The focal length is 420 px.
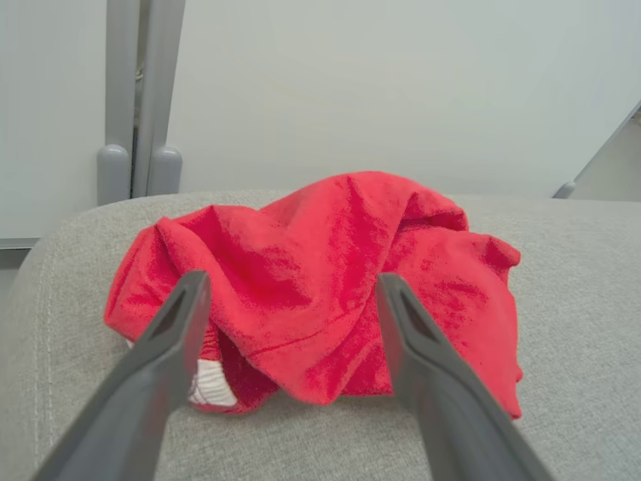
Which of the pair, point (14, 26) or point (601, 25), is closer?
point (14, 26)

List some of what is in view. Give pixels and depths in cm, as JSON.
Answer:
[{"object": "garment", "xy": [319, 285], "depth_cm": 18.2}, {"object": "seat", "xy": [626, 369], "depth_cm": 30.6}]

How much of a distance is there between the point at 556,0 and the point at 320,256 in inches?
26.83

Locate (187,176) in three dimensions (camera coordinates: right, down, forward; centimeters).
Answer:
(-19.4, -9.4, 60.0)

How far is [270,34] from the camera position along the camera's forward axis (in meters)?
0.513

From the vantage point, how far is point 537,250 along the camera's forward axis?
0.398 m

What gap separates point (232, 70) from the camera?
1.713 feet

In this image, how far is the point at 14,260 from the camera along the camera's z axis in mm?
593

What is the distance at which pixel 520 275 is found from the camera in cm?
35.5

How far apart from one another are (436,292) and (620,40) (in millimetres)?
813

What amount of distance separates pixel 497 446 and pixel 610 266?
0.435 metres

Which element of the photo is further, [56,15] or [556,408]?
[56,15]

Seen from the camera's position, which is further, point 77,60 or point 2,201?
point 2,201

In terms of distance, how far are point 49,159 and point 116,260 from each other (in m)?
0.344

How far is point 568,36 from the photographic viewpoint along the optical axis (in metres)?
0.712

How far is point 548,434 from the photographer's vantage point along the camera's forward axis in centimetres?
23.8

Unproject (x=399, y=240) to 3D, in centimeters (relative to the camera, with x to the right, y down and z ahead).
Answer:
(4.1, 0.0, 22.5)

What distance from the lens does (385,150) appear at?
2.379 ft
